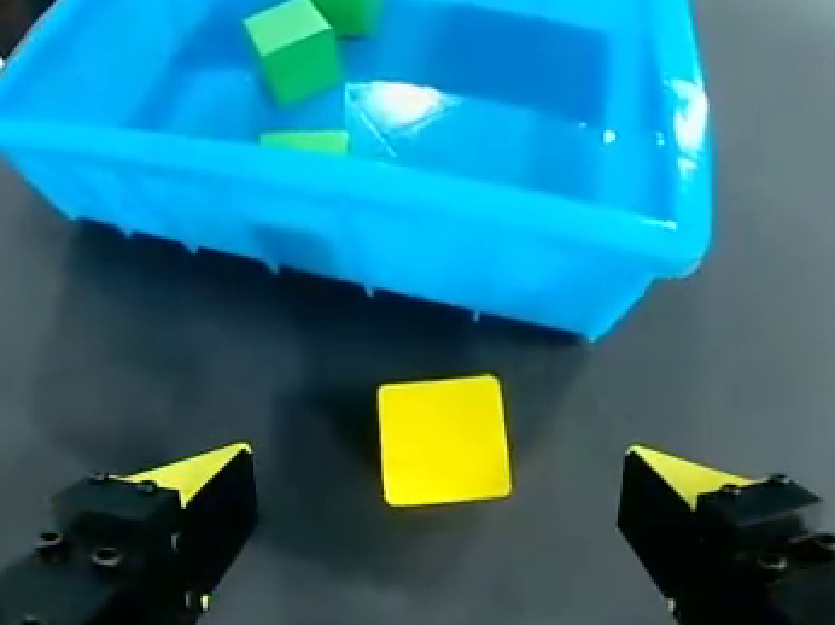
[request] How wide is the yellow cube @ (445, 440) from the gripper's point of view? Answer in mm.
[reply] Something like 31 mm.
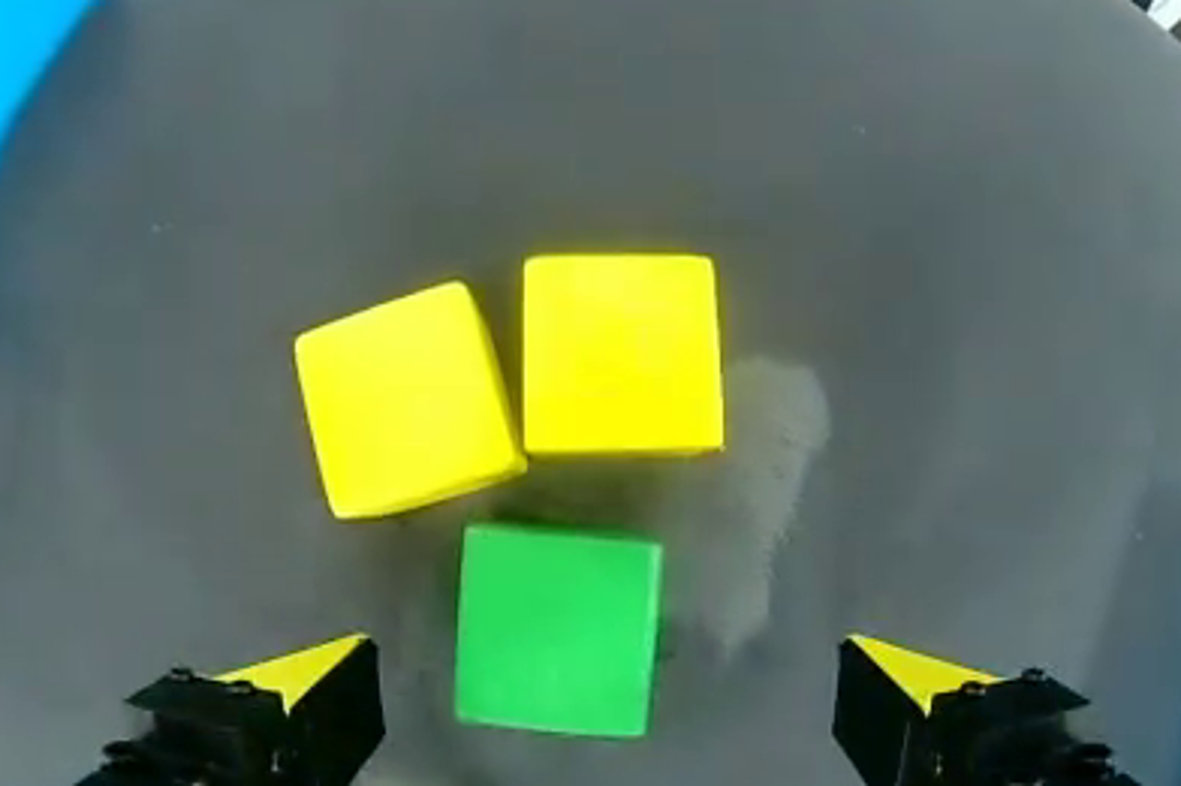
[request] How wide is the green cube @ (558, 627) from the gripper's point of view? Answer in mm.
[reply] Something like 28 mm.
